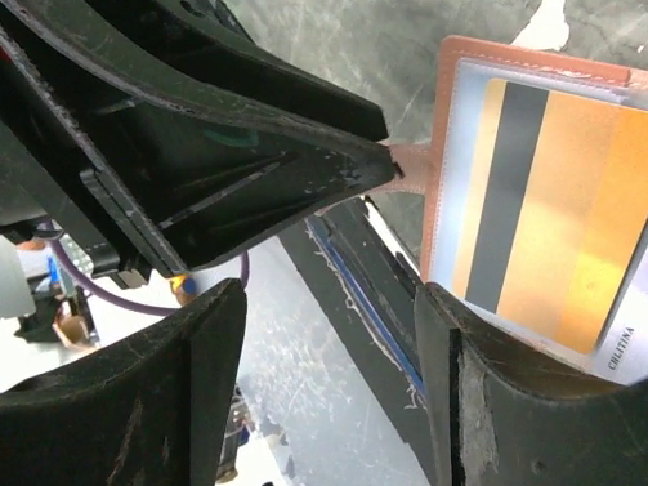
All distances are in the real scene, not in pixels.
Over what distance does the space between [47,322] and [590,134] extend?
10.829ft

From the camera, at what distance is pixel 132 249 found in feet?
0.56

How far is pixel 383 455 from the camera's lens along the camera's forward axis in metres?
0.35

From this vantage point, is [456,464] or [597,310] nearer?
[456,464]

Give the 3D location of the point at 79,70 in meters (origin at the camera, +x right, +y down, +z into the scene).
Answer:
(-0.063, -0.045, 0.132)

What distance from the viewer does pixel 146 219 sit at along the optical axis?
15.5cm

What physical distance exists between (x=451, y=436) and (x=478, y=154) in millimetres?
100

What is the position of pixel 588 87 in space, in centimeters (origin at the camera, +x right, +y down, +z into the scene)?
(7.4, -4.4, 13.7)

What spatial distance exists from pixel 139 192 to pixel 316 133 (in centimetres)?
5.6

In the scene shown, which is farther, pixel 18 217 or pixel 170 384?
pixel 18 217

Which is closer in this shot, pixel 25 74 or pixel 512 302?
pixel 25 74

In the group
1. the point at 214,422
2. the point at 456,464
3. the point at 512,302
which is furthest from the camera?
the point at 512,302

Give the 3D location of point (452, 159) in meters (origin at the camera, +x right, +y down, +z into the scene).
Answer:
(0.045, -0.029, 0.175)

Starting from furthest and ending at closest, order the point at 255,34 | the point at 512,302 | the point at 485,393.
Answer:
the point at 255,34, the point at 512,302, the point at 485,393

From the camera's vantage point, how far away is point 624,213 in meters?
0.14

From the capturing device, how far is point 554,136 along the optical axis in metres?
0.15

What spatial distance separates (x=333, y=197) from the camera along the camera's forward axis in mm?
173

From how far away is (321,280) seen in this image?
13.91 inches

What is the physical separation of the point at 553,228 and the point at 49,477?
0.14m

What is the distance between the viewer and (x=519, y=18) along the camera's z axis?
163 millimetres

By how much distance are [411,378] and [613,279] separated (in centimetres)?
15.7

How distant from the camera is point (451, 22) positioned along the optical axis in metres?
0.19

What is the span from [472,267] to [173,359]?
125 millimetres
